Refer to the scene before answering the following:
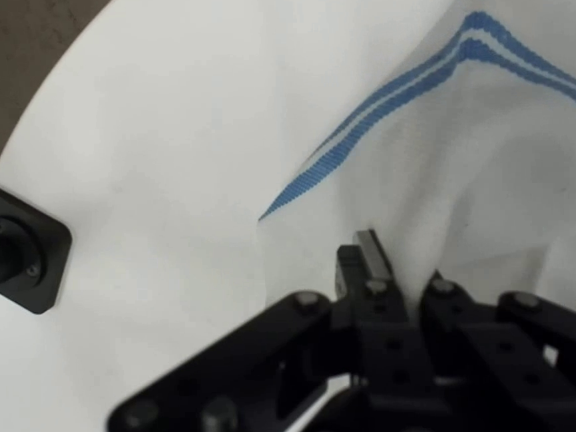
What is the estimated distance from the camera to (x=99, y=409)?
395 mm

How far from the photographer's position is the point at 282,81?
0.906 feet

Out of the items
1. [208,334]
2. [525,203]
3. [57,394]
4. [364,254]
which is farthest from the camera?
[57,394]

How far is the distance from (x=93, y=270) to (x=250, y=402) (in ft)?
0.953

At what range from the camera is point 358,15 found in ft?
0.833

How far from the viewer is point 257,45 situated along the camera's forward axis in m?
0.274

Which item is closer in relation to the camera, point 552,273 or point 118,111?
point 552,273

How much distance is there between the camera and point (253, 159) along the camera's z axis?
0.295 metres

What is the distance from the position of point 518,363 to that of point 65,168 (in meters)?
0.317

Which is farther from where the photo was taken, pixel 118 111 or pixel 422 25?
pixel 118 111

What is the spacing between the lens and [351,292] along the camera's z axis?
0.438ft

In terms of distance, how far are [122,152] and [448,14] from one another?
0.211 metres

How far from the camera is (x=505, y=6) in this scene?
0.681 ft

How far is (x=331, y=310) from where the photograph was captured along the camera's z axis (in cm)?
12.0

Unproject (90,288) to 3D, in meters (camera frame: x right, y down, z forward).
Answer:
(-0.145, 0.054, 0.361)

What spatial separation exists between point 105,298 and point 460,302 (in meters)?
0.297

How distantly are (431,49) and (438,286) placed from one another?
14.3 cm

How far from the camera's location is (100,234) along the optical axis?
34.3 centimetres

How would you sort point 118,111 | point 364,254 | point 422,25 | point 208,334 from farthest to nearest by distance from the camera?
point 208,334, point 118,111, point 422,25, point 364,254

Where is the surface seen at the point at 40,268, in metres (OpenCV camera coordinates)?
(-0.176, 0.037, 0.349)

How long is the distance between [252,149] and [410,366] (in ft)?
0.713

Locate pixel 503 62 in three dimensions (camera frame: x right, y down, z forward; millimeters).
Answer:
(91, -65, 206)

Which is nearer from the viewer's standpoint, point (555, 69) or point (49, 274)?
point (555, 69)
